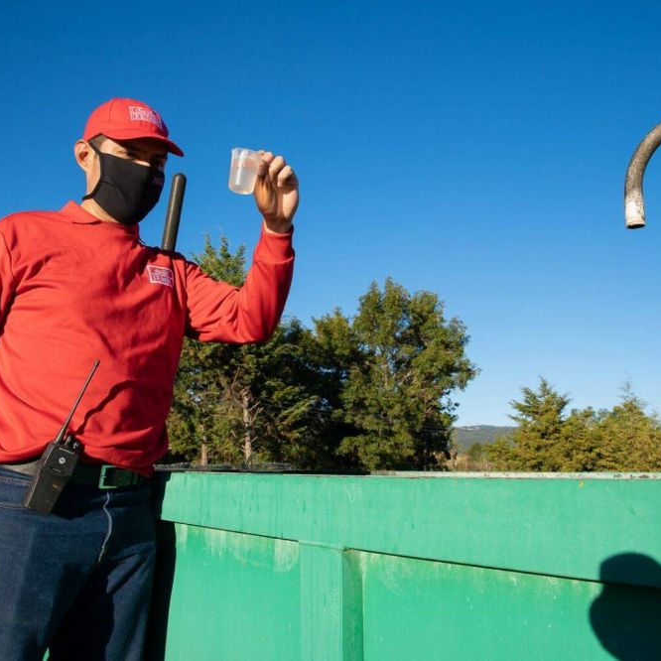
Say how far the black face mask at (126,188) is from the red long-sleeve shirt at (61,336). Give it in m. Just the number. 0.36
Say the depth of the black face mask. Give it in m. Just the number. 1.53
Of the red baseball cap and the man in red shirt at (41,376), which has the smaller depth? man in red shirt
